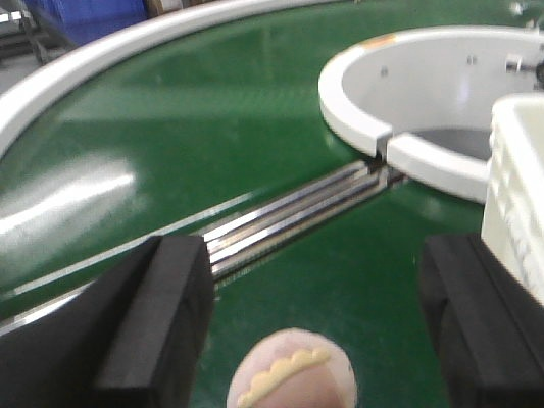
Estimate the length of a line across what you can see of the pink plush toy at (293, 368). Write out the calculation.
Real size: about 8.2 cm
Opposite edges: (238, 368), (351, 368)
Apparent size = 351 - 238 = 113 px
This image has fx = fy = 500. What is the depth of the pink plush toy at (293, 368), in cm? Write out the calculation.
Distance from the camera = focal length * real size / apparent size = 500 * 8.2 / 113 = 36.3 cm
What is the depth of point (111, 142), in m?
0.796
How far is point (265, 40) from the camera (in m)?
1.217
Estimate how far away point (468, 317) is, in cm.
9.7
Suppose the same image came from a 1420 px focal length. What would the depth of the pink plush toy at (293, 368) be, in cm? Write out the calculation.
Distance from the camera = focal length * real size / apparent size = 1420 * 8.2 / 113 = 103.0 cm
